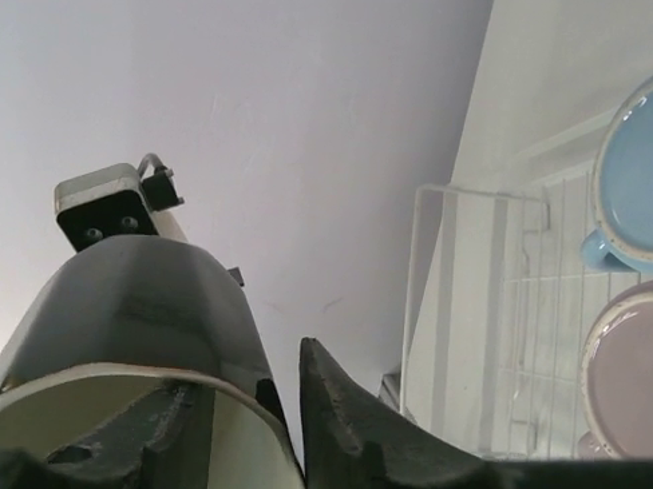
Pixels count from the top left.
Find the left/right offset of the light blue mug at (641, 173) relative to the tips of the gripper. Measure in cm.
19.1 cm to the right or so.
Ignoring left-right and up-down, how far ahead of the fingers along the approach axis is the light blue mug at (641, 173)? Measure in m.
Approx. 0.124 m.
